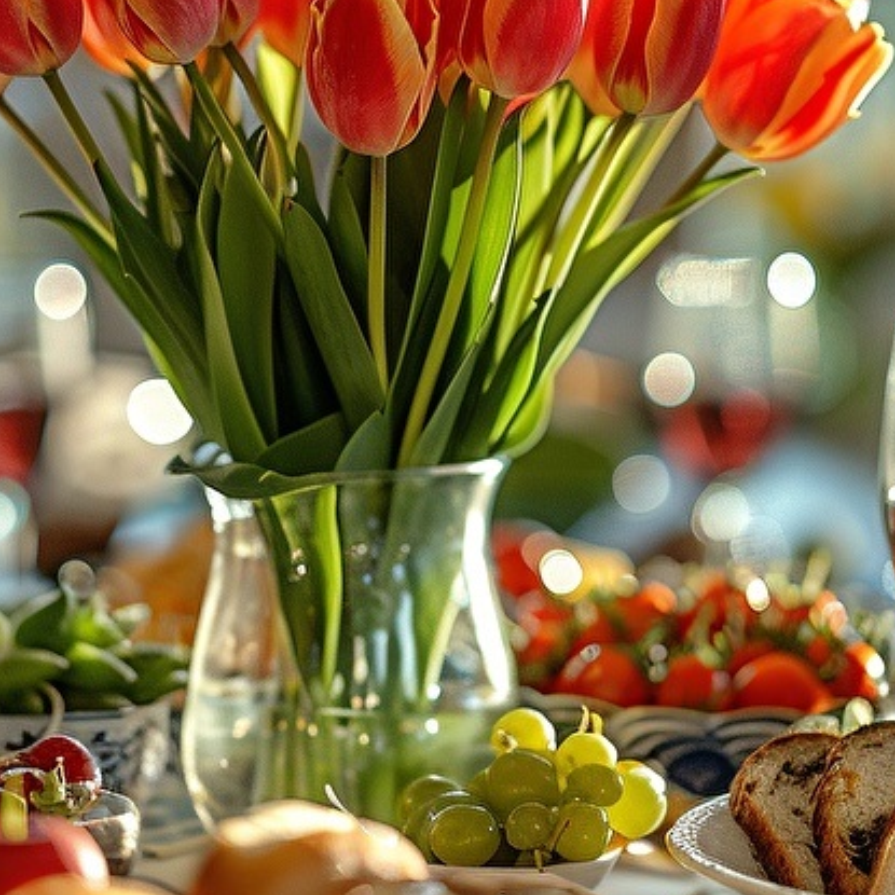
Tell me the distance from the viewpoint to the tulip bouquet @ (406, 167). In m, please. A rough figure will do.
1.28 m
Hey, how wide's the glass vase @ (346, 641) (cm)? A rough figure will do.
14 cm
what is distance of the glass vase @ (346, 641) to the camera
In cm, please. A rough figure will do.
125 cm
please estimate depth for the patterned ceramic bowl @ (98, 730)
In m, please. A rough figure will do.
1.30 m
